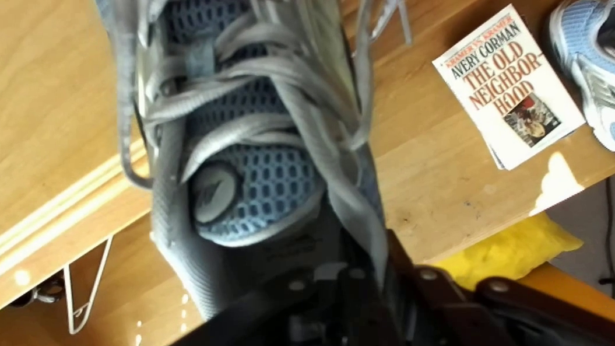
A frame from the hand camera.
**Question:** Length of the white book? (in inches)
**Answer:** About 6.9 inches

